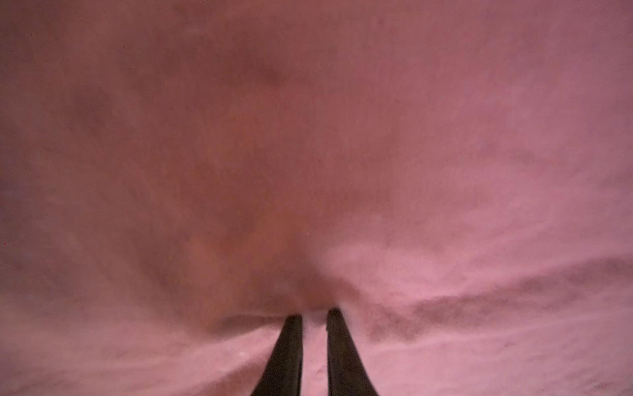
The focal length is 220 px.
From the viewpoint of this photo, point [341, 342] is 0.074 meters away.
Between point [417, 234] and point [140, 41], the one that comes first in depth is point [140, 41].
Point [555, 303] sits 0.120 meters from the camera.
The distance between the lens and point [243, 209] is 0.071 meters.
